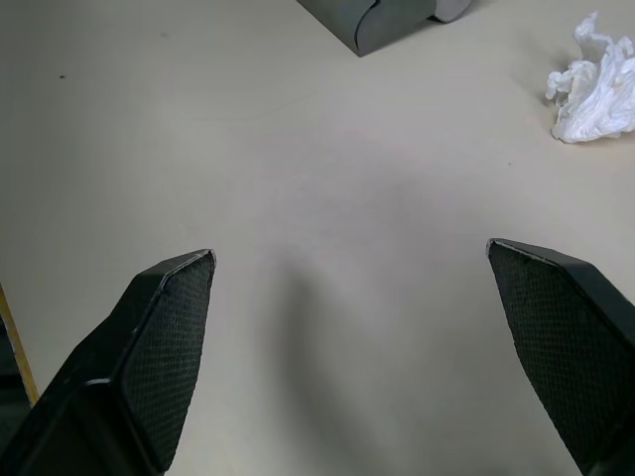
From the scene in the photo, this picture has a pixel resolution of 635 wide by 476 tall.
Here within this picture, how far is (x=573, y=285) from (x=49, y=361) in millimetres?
163

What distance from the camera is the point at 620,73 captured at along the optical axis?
0.591 feet

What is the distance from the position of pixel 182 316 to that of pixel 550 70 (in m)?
0.25

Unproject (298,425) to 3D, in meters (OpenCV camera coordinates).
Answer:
(-0.005, 0.060, 0.124)

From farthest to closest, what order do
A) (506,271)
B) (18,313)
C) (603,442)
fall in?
(18,313), (506,271), (603,442)

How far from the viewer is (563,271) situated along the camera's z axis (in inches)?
2.78

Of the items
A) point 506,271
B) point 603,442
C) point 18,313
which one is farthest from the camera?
point 18,313

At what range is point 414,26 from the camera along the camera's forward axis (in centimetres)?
24.0

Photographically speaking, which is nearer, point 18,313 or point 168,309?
point 168,309

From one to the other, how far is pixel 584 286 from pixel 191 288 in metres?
0.07

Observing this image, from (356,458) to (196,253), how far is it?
0.08 m

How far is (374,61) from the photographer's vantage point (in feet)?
0.76

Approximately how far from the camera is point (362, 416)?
0.410ft

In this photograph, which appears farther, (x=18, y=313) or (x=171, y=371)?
(x=18, y=313)

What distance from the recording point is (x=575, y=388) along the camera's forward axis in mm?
67

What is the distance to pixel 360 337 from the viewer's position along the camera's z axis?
0.14 metres

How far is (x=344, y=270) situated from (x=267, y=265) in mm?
31

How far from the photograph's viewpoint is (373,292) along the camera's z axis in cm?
14.9

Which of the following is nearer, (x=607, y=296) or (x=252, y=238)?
(x=607, y=296)

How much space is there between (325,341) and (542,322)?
0.08 metres

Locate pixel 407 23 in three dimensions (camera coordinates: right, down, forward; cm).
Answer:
(5.7, -12.9, 23.5)

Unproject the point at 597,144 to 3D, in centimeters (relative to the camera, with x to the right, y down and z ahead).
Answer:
(14.7, -4.8, 20.0)

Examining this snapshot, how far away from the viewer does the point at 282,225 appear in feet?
0.54
